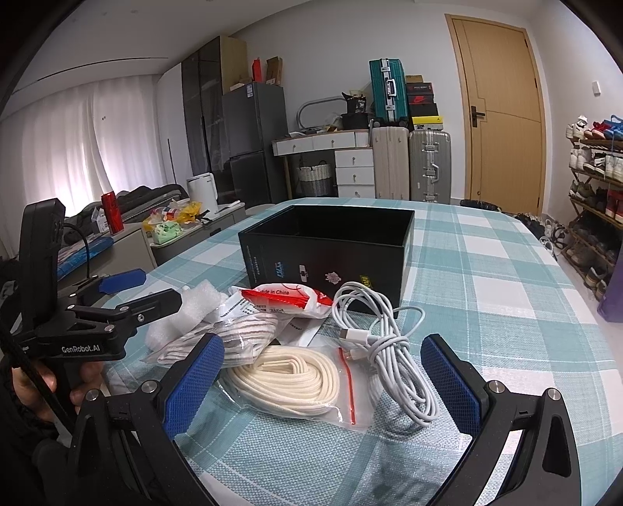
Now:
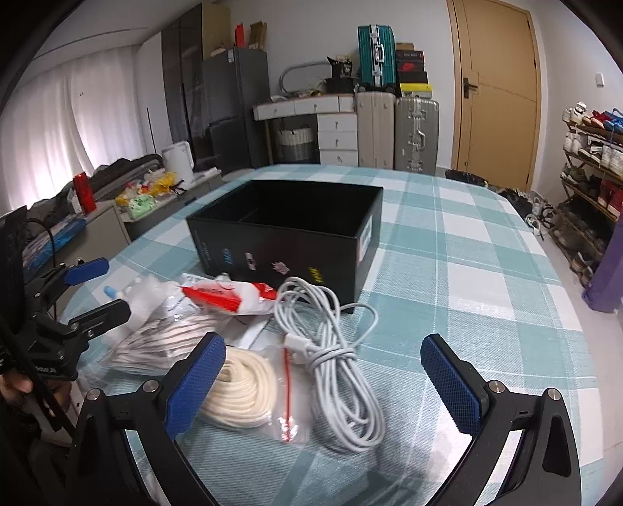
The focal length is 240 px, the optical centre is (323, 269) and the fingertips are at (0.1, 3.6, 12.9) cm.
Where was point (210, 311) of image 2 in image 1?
[273, 310]
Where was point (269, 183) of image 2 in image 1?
[309, 208]
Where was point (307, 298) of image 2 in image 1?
[362, 300]
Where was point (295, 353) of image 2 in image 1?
[352, 349]
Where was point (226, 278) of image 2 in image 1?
[286, 284]
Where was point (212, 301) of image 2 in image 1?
[279, 299]
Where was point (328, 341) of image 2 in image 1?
[386, 332]
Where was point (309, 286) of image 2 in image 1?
[365, 288]
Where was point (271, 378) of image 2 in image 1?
[334, 370]
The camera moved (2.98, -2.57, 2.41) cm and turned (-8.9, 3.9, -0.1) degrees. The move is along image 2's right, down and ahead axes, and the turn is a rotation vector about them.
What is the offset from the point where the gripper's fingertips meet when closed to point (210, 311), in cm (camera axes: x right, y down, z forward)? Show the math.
Same point in image 1: (273, 310)
Lens distortion: too large to triangulate
Depth ≈ 15.3 cm
Right of the camera ≈ -7.9 cm
Down from the camera ≈ 2.9 cm
Offset = (right, down, depth) - fingertips = (-7.9, 2.9, 15.3) - (0.1, 3.6, 12.9) = (-8.0, -0.7, 2.4) cm
Between the fingers? no
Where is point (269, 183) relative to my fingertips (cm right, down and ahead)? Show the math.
Same point in image 1: (309, 208)
Lens distortion: too large to triangulate
Depth ≈ 28.5 cm
Right of the camera ≈ -6.9 cm
Down from the camera ≈ -10.9 cm
Offset = (right, down, depth) - fingertips = (-6.9, -10.9, 28.5) - (0.1, 3.6, 12.9) = (-7.0, -14.5, 15.6) cm
Between the fingers? no
